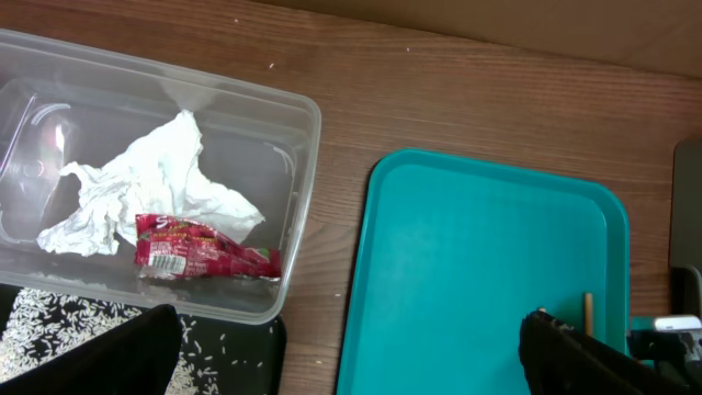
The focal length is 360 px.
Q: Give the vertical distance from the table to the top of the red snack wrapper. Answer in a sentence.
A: It reaches 0.049 m.
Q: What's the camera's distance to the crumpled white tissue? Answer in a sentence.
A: I'd say 0.337 m.
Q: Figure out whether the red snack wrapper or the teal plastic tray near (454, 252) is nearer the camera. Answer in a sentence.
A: Pretty sure it's the red snack wrapper.
